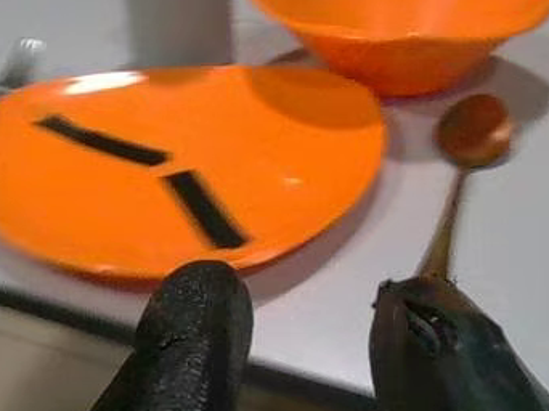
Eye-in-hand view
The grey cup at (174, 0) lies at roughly 0.434 metres from the camera.
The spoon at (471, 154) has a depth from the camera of 0.376 metres.
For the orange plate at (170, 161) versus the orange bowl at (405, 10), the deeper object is the orange bowl.
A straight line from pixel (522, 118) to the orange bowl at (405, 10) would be 0.138 metres long.
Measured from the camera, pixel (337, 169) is 0.355 metres away.
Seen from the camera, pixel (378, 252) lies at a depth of 0.315 metres.
